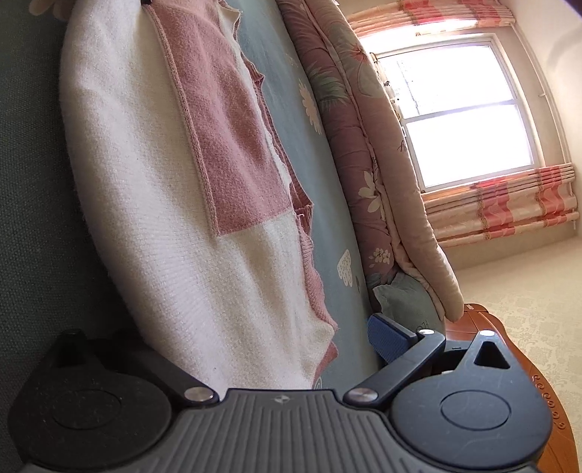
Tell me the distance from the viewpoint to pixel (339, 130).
About 748mm.
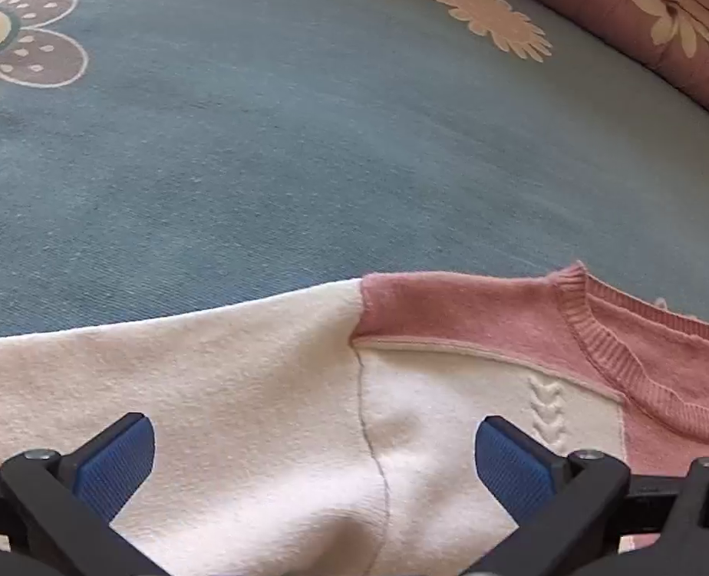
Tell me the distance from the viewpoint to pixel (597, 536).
About 77mm.
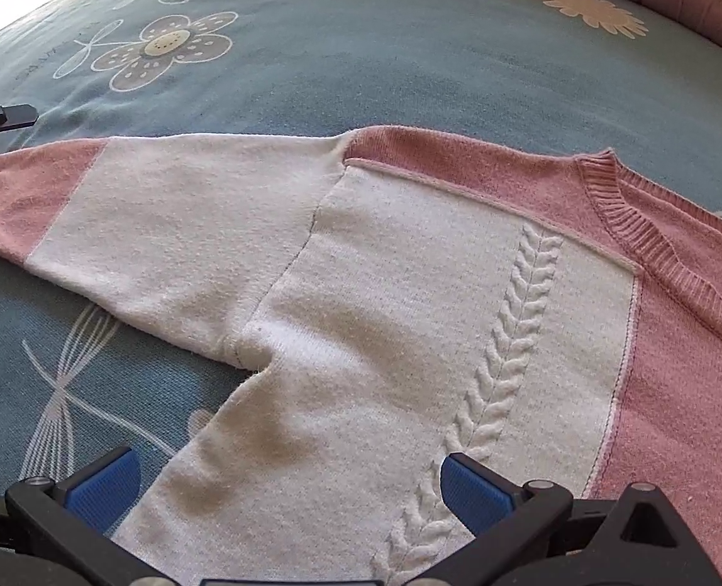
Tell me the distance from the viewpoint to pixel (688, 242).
About 229mm.
